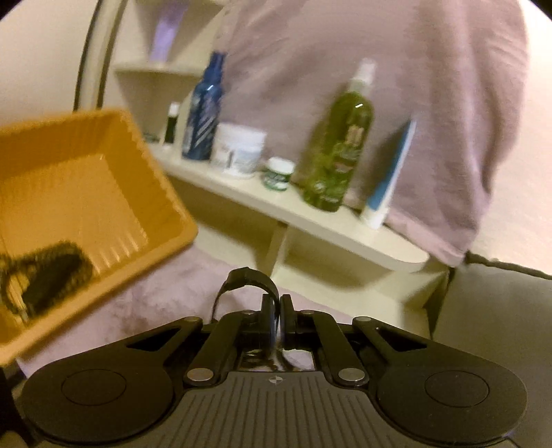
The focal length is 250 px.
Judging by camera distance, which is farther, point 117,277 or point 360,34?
point 360,34

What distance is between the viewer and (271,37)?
25.4 cm

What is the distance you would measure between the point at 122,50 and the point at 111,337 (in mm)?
392

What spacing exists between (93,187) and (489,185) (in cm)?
48.7

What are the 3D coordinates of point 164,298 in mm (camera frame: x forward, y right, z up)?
(232, -108, -61)

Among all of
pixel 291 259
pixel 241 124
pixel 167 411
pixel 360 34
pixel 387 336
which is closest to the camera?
pixel 167 411

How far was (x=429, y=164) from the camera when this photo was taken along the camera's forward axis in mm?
249

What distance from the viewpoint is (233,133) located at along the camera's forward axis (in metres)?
0.273

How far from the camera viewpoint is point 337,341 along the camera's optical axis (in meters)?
0.072

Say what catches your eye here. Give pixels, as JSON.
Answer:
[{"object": "black band", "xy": [253, 277]}]

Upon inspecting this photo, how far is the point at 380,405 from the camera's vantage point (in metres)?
0.043

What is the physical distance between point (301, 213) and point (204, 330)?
192 mm

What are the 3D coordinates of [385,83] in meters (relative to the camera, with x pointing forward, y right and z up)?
(0.232, 0.125, 0.173)

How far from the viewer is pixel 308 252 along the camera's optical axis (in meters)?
0.365

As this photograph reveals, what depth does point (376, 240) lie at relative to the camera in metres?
0.253

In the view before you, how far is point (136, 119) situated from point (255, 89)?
0.755 ft

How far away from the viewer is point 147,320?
203 mm

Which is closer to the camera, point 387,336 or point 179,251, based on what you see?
point 387,336
